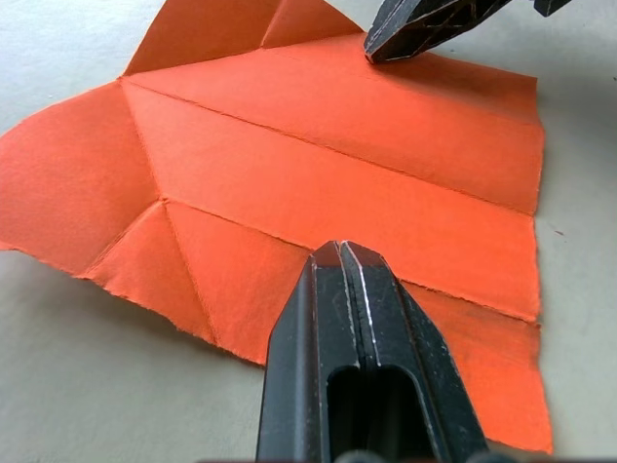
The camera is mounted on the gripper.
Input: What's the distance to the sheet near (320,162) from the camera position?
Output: 0.119 m.
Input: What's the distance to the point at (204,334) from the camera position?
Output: 0.084 m.
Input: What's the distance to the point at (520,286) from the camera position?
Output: 0.101 m.
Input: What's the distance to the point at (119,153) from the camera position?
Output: 0.106 m.
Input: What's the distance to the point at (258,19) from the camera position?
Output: 0.146 m.
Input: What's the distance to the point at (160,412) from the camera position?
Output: 0.081 m.
